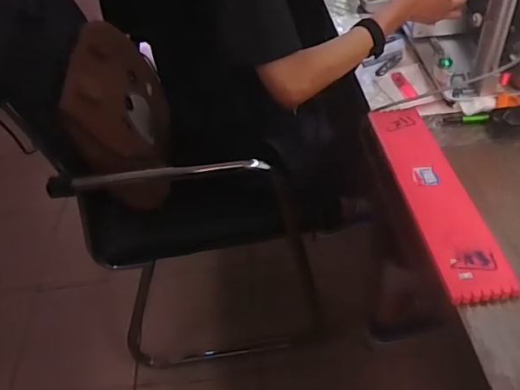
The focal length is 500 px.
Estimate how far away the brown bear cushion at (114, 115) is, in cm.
97.2
